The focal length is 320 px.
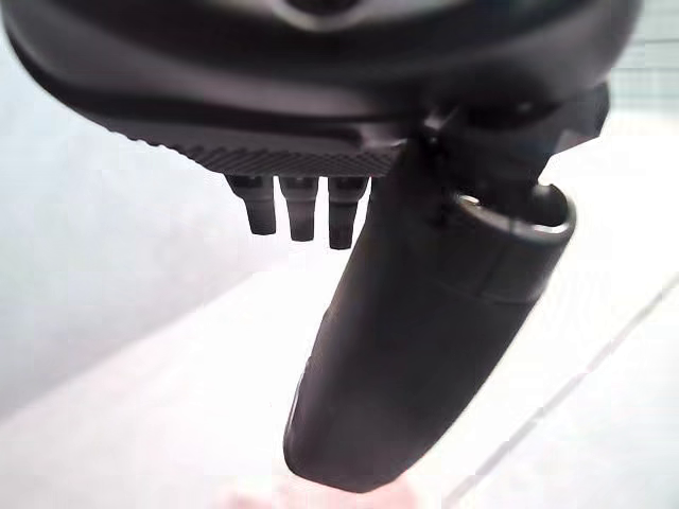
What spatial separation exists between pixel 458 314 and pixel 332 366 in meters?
0.036

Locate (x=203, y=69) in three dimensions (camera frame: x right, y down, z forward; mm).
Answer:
(-19, -27, 46)

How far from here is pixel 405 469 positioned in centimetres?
15.0

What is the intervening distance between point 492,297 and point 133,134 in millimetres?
82

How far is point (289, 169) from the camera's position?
80mm

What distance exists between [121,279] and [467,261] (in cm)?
81.0

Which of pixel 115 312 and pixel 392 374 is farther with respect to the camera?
pixel 115 312

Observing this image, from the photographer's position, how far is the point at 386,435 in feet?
0.439

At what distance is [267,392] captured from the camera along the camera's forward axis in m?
0.549

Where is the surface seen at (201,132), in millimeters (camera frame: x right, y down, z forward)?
(-26, -25, 61)

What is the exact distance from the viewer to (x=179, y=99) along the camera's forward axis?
0.051 metres

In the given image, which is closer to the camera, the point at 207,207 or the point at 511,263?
the point at 511,263

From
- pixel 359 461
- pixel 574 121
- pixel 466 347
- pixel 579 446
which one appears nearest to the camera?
pixel 574 121

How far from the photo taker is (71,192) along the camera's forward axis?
62.6 cm

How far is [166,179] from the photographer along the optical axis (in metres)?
0.714

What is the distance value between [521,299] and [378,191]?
3.7 cm

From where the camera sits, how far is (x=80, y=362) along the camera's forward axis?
0.686 m

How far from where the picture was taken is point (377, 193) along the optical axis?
0.067 metres

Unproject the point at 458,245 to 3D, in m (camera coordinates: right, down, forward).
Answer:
(0.023, -0.004, 0.062)

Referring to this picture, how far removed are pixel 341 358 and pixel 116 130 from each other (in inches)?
2.87

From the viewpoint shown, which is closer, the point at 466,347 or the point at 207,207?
the point at 466,347

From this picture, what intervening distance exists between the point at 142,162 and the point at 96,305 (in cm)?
31.9

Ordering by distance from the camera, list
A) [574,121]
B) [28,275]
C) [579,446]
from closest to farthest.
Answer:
[574,121] < [579,446] < [28,275]
